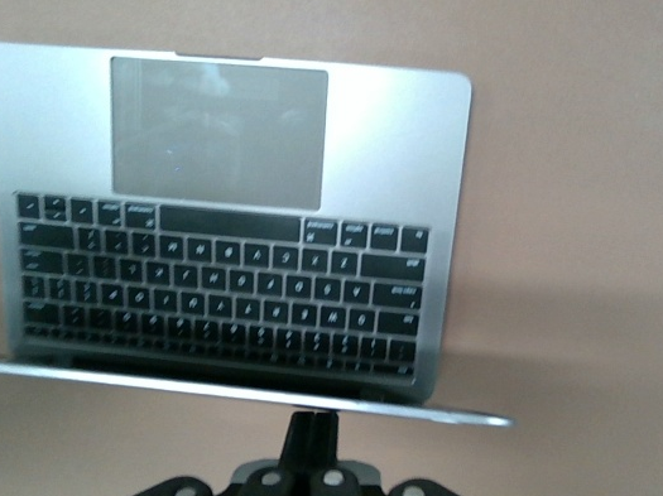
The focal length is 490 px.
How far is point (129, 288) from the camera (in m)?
0.33
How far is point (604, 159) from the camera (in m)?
0.30
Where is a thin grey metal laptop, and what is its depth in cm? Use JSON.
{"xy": [226, 221], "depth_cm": 31.2}
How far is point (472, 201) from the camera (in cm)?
30.7
